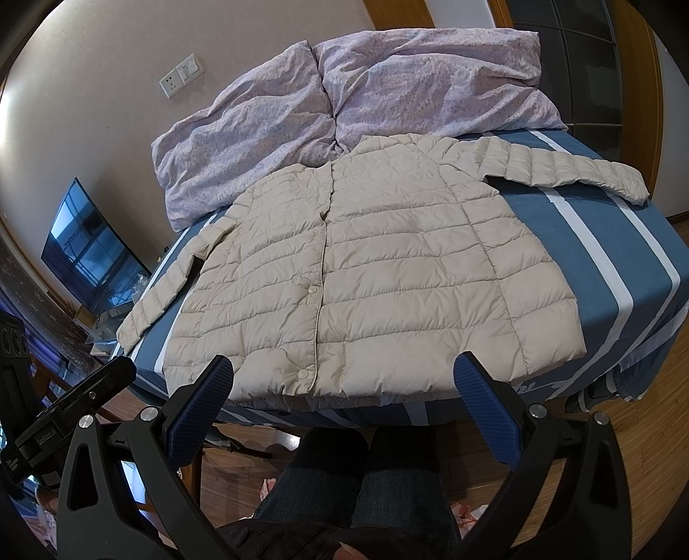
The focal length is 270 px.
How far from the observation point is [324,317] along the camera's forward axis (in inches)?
10.83

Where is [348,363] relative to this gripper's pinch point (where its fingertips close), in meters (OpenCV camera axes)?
(0.003, 0.039, 0.106)

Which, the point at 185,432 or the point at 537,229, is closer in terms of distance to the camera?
the point at 185,432

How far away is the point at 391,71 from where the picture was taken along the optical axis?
0.453 metres

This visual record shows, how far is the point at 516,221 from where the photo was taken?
0.268m

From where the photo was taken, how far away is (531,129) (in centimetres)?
45.3

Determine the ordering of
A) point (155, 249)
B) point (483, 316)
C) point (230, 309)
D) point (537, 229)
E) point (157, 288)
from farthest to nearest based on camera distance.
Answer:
point (155, 249) → point (157, 288) → point (230, 309) → point (537, 229) → point (483, 316)

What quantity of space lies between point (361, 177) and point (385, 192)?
112mm

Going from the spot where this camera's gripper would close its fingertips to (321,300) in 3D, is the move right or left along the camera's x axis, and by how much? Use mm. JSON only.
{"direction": "left", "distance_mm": 26}

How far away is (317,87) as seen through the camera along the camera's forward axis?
1.800 feet

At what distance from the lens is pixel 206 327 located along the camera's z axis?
0.343 metres

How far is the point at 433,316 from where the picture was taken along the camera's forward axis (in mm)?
233

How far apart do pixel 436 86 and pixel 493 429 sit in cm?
63.0

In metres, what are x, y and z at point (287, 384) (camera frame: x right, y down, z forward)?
(-0.053, 0.097, 0.230)

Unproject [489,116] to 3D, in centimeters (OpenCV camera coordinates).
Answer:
(32.9, -37.2, 44.9)

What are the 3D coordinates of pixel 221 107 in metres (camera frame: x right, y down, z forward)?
(-0.346, -0.487, 0.573)

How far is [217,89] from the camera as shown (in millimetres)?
600

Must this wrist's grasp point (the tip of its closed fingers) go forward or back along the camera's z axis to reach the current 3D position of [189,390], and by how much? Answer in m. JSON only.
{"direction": "back", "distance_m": 0.050}

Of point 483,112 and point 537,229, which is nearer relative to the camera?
point 537,229

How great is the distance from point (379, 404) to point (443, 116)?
1.939 ft

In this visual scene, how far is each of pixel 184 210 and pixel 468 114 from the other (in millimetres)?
853

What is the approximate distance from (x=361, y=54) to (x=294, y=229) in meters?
0.467

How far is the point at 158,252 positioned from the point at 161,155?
0.600 m

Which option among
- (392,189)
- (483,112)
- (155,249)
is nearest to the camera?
(392,189)

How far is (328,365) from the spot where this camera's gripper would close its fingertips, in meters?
0.120

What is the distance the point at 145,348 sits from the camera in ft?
1.343

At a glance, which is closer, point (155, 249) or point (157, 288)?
point (157, 288)
